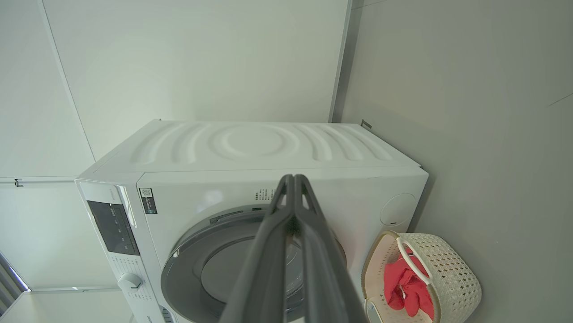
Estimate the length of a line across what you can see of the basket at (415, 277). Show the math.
Actual size ≈ 27.6 cm
Edge pixels: (361, 277), (475, 277)
Size in pixels = 475 - 361 = 114 px
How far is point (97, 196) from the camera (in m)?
0.46
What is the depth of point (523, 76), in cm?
36.2
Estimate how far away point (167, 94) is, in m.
0.90
